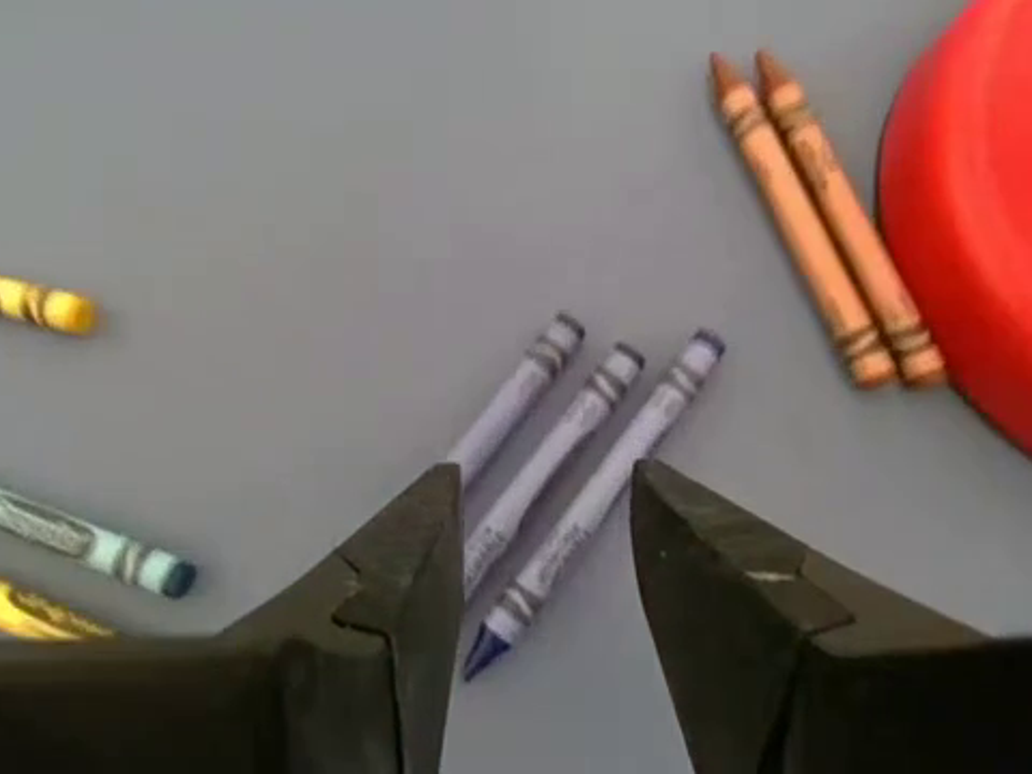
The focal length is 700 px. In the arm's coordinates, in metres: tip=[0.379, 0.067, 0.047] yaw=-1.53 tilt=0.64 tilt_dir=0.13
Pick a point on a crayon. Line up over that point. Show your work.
Crayon: at (134, 562)
Going straight down, the gripper lands at: (544, 532)
Error right in the picture: about -0.088 m
Error up in the picture: about -0.007 m
Picture right, in the arm's axes = (cos(yaw), sin(yaw)) = (cos(-1.53), sin(-1.53)) = (0.041, -0.999)
Picture up, in the arm's axes = (-sin(yaw), cos(yaw)) = (0.999, 0.041)
Move = error right * picture right + error up * picture up = -0.088 * (0.041, -0.999) + (-0.007) * (0.999, 0.041) = (-0.011, 0.088) m
Target = tip + move = (0.379, 0.067) + (-0.011, 0.088) = (0.368, 0.155) m
Length of the move = sqrt((-0.011)^2 + 0.088^2) = 0.089 m
Already lined up (within 0.02 m)? 0.089 >= 0.02, so no
